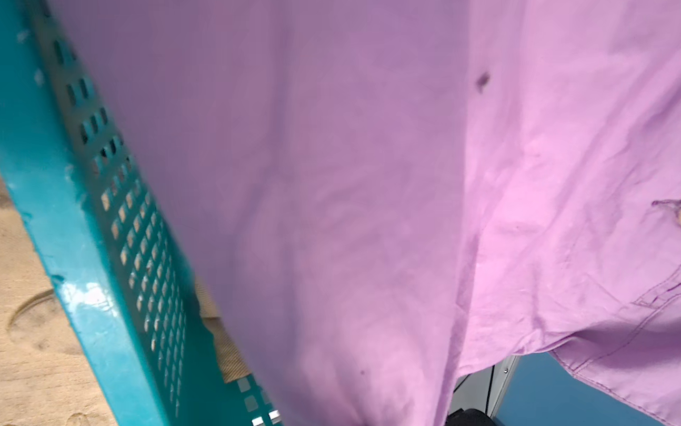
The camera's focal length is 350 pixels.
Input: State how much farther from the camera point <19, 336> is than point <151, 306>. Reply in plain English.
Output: The depth gap between point <151, 306> and the farther point <19, 336> is 6.3 centimetres.
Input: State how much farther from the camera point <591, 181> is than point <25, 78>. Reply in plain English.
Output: The depth gap between point <25, 78> and the farther point <591, 181> is 7.3 centimetres.
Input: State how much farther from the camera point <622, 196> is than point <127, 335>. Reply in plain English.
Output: The depth gap between point <127, 335> and the farther point <622, 196> is 3.8 centimetres.
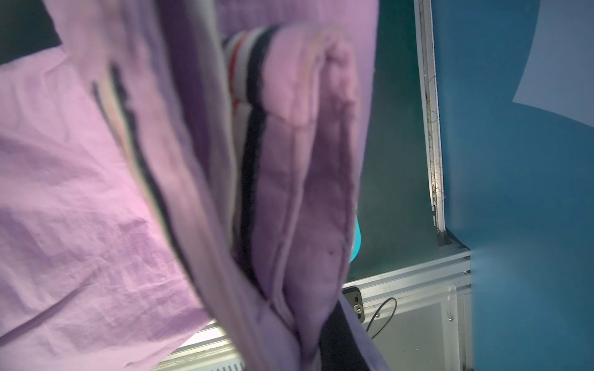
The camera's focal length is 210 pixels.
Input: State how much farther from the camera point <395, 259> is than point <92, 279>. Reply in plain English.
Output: The depth gap between point <92, 279> and the farther point <395, 259> is 19.7 centimetres.
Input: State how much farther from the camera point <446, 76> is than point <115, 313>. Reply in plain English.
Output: The depth gap between point <115, 313> and the farther point <446, 76> is 15.6 centimetres.
